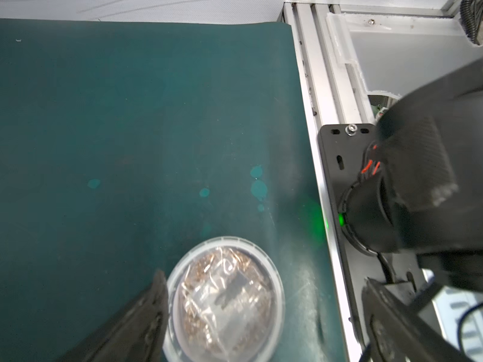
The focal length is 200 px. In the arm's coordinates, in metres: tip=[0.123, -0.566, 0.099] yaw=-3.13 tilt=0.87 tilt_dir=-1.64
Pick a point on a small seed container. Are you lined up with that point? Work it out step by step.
Small seed container: at (226, 301)
Spot straight below the gripper: (261, 285)
Gap right in the picture ≈ -0.020 m
Gap up in the picture ≈ -0.008 m
Picture right, in the arm's axes = (cos(yaw), sin(yaw)) = (cos(-3.13), sin(-3.13)) = (-1.000, -0.012)
Picture up, in the arm's axes = (-sin(yaw), cos(yaw)) = (0.012, -1.000)
Move = gap right * picture right + gap up * picture up = -0.020 * (-1.000, -0.012) + (-0.008) * (0.012, -1.000) = (0.020, 0.008) m
Target = tip + move = (0.123, -0.566) + (0.020, 0.008) = (0.143, -0.558) m
Length of the move = sqrt(0.020^2 + 0.008^2) = 0.022 m
Lined up (within 0.02 m)? 0.022 >= 0.02, so no
